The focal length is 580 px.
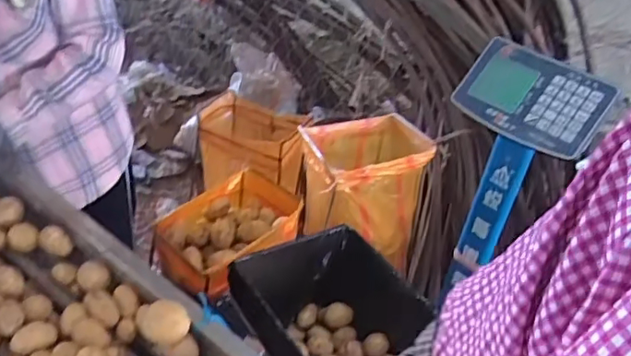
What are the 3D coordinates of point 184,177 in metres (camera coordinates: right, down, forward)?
(-0.507, -0.002, 2.228)

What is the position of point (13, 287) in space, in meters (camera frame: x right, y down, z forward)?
(-0.377, 0.136, 0.721)

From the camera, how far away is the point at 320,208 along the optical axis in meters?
1.323

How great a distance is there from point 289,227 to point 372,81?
4.446 ft

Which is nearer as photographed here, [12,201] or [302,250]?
[12,201]

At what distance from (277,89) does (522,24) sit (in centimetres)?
107.3

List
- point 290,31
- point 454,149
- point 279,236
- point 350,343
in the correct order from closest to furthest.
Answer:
point 350,343
point 279,236
point 454,149
point 290,31

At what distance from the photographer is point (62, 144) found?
1.012 meters

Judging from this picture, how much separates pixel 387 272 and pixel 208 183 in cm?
71.2

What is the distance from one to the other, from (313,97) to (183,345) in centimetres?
190.1

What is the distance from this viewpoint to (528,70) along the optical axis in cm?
91.6

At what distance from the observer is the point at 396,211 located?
4.380 ft

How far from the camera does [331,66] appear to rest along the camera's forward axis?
101.79 inches

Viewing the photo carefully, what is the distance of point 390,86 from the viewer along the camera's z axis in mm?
2452

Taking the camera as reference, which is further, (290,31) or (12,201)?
(290,31)

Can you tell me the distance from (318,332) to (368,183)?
35.1cm

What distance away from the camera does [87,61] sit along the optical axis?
2.925ft

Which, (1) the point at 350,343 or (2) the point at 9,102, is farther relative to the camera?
(1) the point at 350,343

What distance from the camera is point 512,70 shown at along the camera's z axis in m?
0.923

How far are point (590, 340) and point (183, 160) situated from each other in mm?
2180

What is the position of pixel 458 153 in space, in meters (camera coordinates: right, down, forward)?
(0.363, -0.062, 1.452)

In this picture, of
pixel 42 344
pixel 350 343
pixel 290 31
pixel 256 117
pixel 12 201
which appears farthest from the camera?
pixel 290 31

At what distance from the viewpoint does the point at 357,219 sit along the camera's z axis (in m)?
1.291
